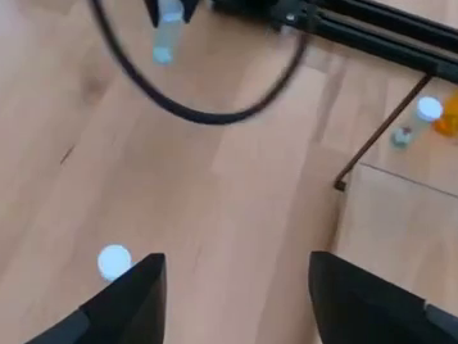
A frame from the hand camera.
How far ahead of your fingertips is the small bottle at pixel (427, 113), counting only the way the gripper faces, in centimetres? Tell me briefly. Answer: 34.2 centimetres ahead.
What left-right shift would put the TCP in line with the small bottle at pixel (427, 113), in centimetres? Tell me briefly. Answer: Estimate: 22.6 centimetres to the right.
